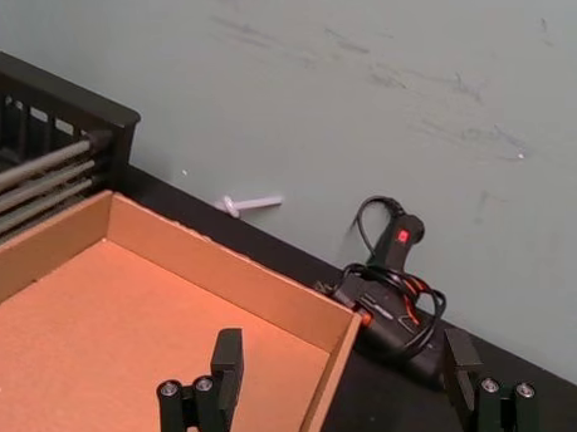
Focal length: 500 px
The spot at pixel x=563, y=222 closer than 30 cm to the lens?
no

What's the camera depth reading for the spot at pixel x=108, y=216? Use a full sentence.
As far as I can tell, the spot at pixel x=108, y=216 is 37.4 cm from the camera.

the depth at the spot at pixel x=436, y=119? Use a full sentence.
From the viewpoint of this photo, the spot at pixel x=436, y=119 is 36.9 cm away.

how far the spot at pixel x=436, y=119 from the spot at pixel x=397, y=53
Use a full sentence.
The estimated distance from the spot at pixel x=397, y=53 to the spot at pixel x=436, y=119 is 5.8 cm.

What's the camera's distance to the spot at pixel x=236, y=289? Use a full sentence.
The range from the camera to the spot at pixel x=236, y=289 is 35.6 cm.

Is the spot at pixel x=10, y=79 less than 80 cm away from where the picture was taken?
yes

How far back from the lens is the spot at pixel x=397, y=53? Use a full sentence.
The estimated depth of the spot at pixel x=397, y=53 from the camera is 36.2 cm.

